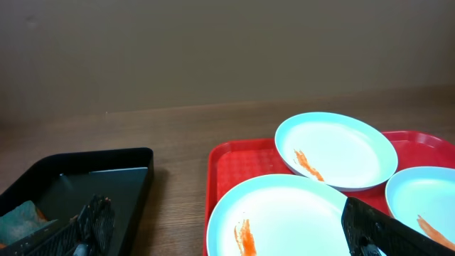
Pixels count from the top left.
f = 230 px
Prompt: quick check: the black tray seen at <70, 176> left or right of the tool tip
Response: left

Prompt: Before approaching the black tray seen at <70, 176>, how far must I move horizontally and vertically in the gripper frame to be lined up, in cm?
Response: 26.4 left, 16.8 down

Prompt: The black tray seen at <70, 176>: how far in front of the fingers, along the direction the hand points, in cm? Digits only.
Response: 23.7

